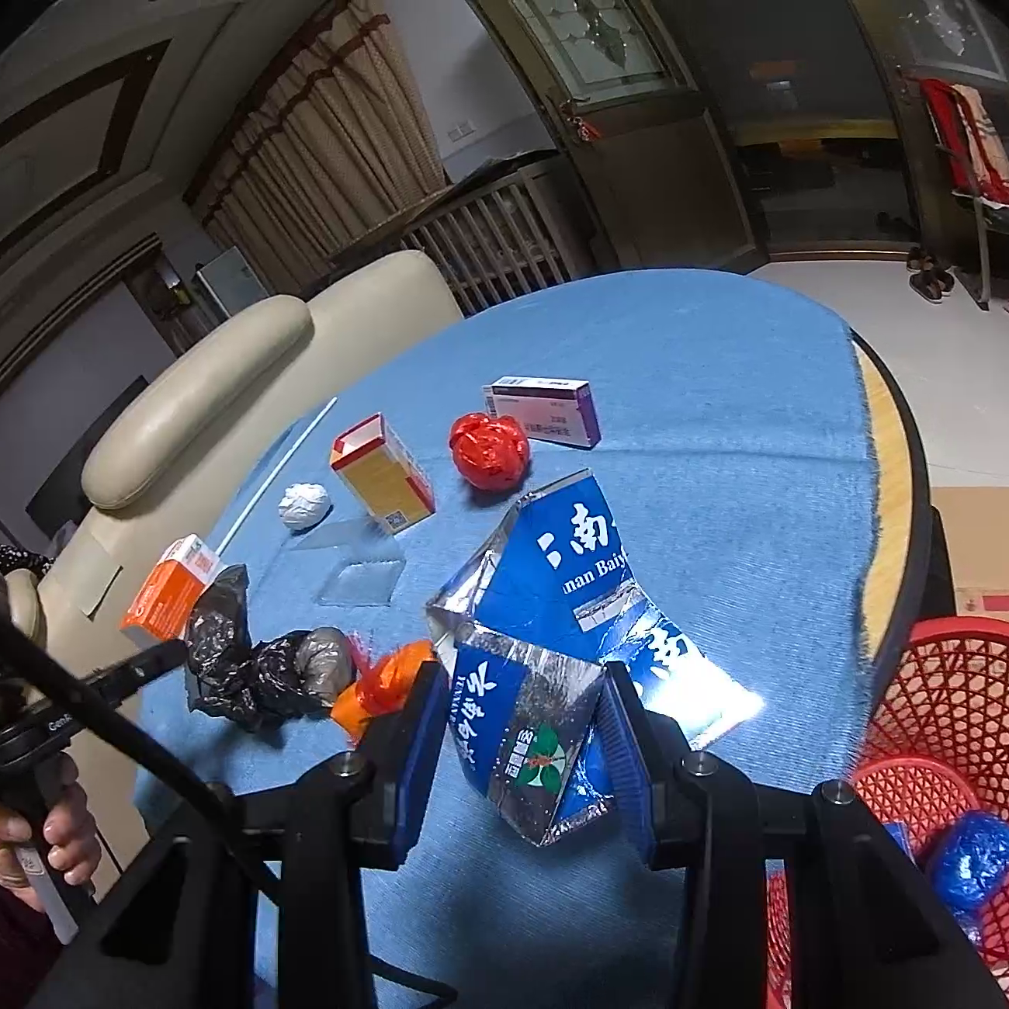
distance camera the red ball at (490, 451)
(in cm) 32.0
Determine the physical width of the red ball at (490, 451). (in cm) 5.6
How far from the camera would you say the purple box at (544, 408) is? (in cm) 34.0
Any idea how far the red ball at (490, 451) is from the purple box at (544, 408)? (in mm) 57
